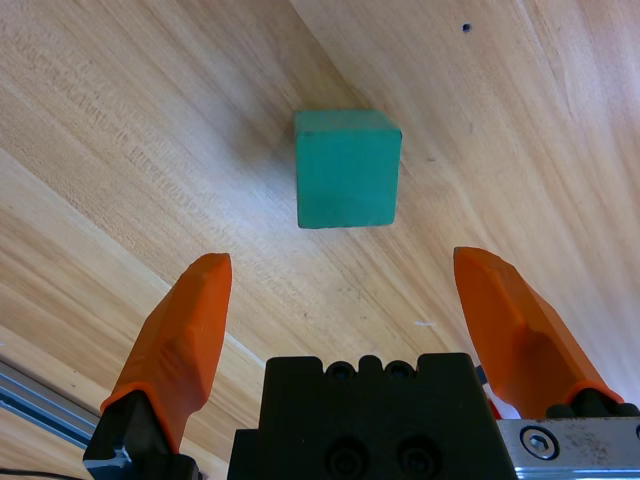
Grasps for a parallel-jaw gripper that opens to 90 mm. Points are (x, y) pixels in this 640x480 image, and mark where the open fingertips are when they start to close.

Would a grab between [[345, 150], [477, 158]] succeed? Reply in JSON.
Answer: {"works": false, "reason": "finger_hits_object"}

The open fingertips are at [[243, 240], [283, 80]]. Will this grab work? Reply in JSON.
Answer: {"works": false, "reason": "slips"}

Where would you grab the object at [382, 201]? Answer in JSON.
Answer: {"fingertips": [[268, 161], [405, 158]]}

